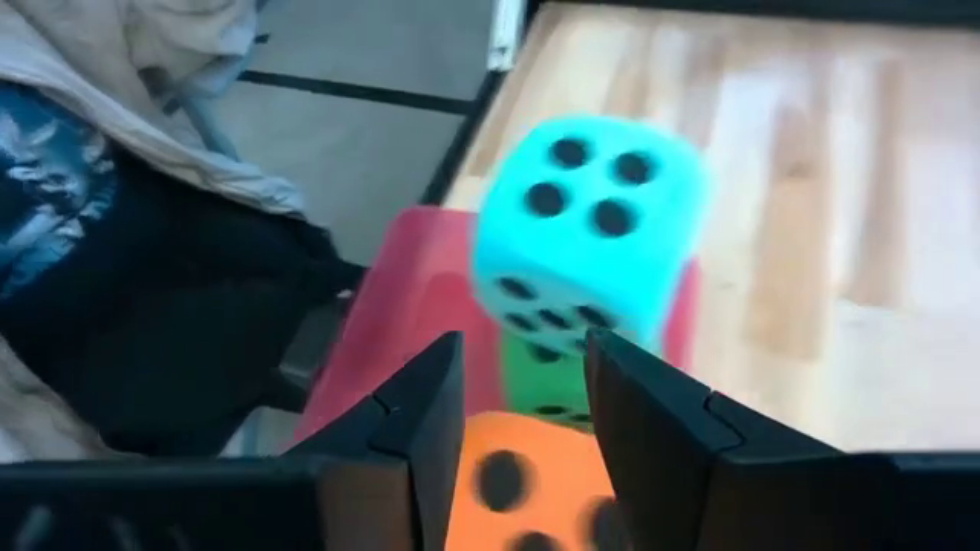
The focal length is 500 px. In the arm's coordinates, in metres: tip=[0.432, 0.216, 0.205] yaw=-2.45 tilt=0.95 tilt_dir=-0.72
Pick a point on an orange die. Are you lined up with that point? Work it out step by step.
Orange die: pixel (527, 490)
Going straight down, the gripper lands at: (556, 420)
Error right in the picture ≈ -0.010 m
Error up in the picture ≈ -0.019 m
Picture right, in the arm's axes = (cos(yaw), sin(yaw)) = (cos(-2.45), sin(-2.45)) = (-0.770, -0.638)
Picture up, in the arm's axes = (-sin(yaw), cos(yaw)) = (0.638, -0.770)
Move = error right × picture right + error up × picture up = -0.010 × (-0.770, -0.638) + (-0.019) × (0.638, -0.770) = (-0.004, 0.021) m
Goal = tip + move = (0.432, 0.216) + (-0.004, 0.021) = (0.428, 0.237) m
Distance to move = √((-0.004)² + 0.021²) = 0.021 m
Lined up (within 0.02 m)? 0.021 ≥ 0.02, so no
